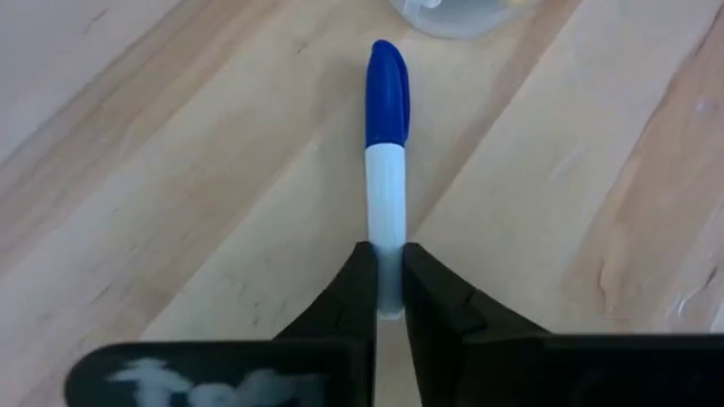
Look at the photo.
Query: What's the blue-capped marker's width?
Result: 0.011 metres.
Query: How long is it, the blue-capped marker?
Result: 0.084 metres.
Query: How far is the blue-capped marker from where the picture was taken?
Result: 0.110 metres.
